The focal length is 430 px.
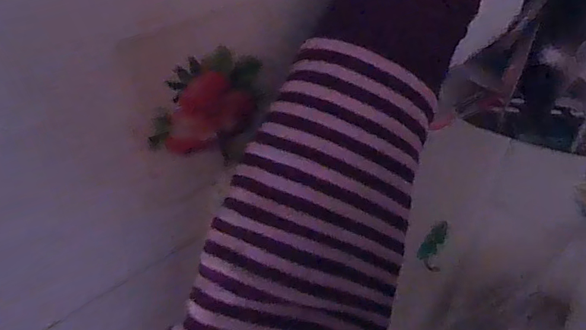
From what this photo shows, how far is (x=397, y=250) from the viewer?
0.634 feet

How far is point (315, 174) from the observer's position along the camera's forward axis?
16.5cm

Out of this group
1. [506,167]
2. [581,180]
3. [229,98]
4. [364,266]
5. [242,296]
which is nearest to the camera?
[242,296]

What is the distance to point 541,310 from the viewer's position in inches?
24.17

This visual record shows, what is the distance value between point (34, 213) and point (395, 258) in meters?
0.16

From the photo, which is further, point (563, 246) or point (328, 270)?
point (563, 246)

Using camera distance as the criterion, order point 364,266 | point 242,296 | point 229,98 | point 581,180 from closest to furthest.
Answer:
point 242,296
point 364,266
point 229,98
point 581,180

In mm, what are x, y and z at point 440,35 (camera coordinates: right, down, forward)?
(72, -63, 209)

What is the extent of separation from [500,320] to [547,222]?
17.1 centimetres

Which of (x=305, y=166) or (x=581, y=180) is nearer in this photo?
(x=305, y=166)

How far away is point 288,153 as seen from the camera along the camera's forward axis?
0.17 meters

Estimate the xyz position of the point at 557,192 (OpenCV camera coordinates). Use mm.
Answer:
(356, 36, 580)

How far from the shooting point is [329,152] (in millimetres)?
166

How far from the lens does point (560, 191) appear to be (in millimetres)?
578

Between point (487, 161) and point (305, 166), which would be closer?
point (305, 166)

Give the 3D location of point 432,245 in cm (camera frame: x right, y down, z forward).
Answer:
(18.2, 10.5, 56.4)

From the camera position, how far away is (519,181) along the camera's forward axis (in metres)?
0.62

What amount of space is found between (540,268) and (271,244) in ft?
1.93

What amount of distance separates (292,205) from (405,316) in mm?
1158

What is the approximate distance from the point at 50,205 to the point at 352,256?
14.6cm

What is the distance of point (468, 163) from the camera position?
0.67 m

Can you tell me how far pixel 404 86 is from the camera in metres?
0.17

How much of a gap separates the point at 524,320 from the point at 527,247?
0.11m
